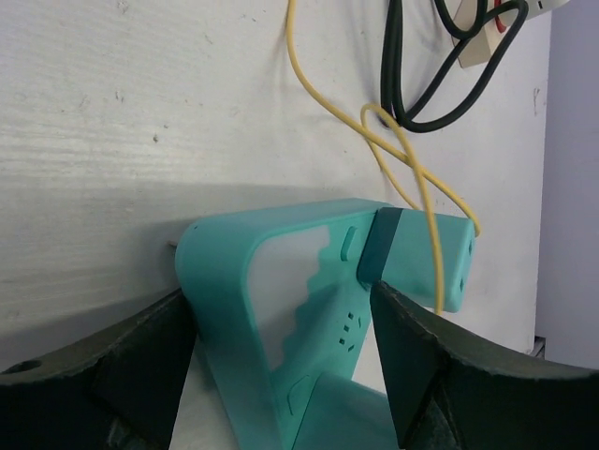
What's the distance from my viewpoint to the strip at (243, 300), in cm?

I'd estimate 10.4 cm.

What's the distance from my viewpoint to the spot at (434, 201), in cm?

I'd estimate 32.2 cm.

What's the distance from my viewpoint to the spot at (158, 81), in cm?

I'd estimate 13.6 cm.

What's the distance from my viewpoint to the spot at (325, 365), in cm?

I'd estimate 15.4 cm.

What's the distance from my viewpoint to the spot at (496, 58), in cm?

I'd estimate 25.9 cm.

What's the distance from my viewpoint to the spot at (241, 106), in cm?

I'd estimate 16.5 cm.

